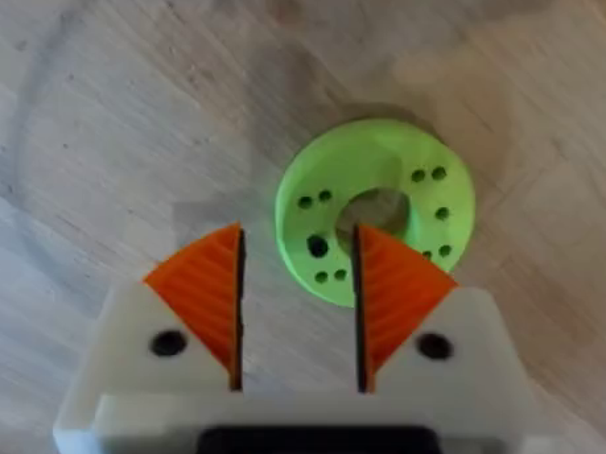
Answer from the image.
### From the camera, how far is the surface at <188, 20>, in inches?
The camera is 7.2 inches from the surface at <188, 20>.

### What's the camera's distance to the surface at <303, 157>, in inches?
I'd say 7.7 inches.

### How far does the surface at <374, 16> lie from the point of view of this shot, in inches?
Its depth is about 7.5 inches.

### How far from the camera would you say the surface at <498, 60> is, in inches?
Roughly 8.0 inches.

### Please compute the straight-line distance between the surface at <494, 48> and the surface at <188, 20>. (in inches)
4.9 inches

### Which one is deeper in the image, the surface at <556, 227> or the surface at <494, 48>?
My answer is the surface at <556, 227>.

### I'm wondering how far the surface at <498, 60> is from the surface at <556, 227>. (in inches)
Best guess: 3.6 inches.

### How far from the camera would you say the surface at <3, 248> is, in inches?
I'd say 8.7 inches.

